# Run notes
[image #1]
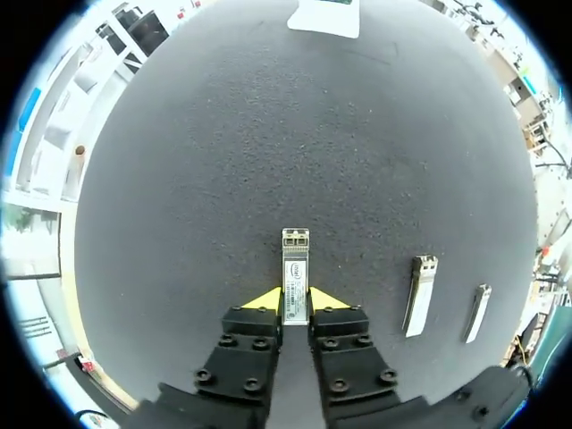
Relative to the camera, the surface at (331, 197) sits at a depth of 10.8 centimeters.
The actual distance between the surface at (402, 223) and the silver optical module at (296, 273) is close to 7.3 centimeters.
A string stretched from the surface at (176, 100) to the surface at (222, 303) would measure 17.3 centimeters.
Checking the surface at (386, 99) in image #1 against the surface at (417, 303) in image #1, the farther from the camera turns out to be the surface at (386, 99) in image #1.
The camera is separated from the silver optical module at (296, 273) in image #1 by 9.9 centimeters.
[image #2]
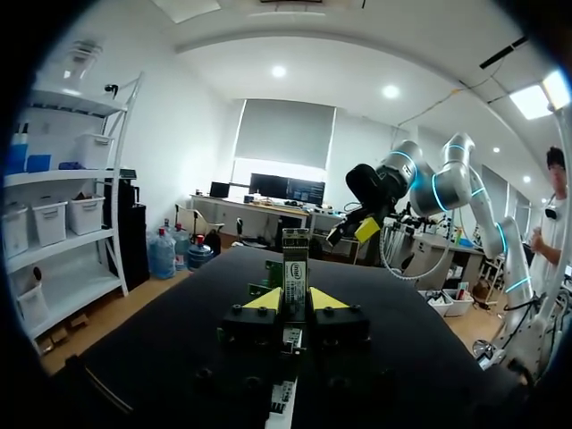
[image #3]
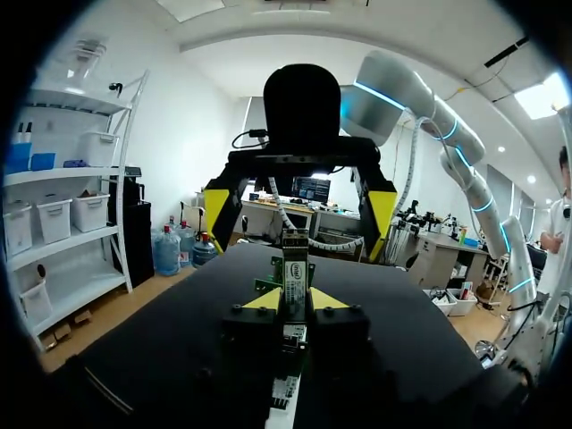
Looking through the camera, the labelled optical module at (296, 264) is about 10.2 centimeters away.
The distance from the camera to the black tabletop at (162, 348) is 17.7 centimeters.
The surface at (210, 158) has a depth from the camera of 273.5 centimeters.
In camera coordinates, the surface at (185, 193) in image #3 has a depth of 230.2 centimeters.
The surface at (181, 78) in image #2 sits 156.0 centimeters from the camera.
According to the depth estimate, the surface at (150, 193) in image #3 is 165.3 centimeters from the camera.
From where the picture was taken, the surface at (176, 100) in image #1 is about 12.1 centimeters away.
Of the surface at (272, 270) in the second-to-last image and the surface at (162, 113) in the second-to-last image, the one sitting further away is the surface at (162, 113) in the second-to-last image.
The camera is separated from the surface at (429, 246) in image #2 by 156.3 centimeters.
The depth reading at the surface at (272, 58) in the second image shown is 162.9 centimeters.
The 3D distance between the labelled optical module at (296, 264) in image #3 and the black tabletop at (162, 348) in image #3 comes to 27.2 centimeters.
